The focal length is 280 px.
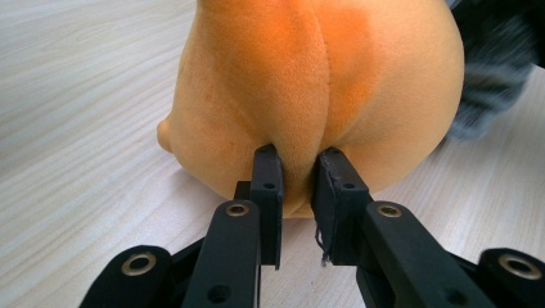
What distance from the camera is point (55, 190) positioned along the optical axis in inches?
6.01

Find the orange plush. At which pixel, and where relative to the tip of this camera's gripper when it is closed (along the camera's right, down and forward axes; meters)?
(309, 90), offset (0.001, -0.026, -0.030)

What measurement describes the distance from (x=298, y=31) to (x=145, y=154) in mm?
133

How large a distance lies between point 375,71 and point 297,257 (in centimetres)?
9.9

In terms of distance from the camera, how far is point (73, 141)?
17.3 cm

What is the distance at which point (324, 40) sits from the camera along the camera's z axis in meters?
0.081

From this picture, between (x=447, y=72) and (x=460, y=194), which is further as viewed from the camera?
(x=460, y=194)

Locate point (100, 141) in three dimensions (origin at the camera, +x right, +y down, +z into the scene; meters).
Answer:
(-0.109, -0.008, 0.175)

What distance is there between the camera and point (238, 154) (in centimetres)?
10.2

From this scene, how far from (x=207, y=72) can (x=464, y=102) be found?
16.5cm

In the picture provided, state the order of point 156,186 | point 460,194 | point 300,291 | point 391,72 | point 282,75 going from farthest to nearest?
point 460,194 > point 156,186 > point 300,291 > point 391,72 > point 282,75

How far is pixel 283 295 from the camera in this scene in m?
0.134

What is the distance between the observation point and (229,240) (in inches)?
2.36

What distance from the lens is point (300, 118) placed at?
0.286 feet

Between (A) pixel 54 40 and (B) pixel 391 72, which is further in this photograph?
(A) pixel 54 40

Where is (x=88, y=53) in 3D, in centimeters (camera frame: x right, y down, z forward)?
(-15.1, -8.3, 22.7)

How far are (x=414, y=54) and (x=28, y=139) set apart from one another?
0.708ft

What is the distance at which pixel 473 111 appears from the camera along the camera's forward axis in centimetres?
17.3
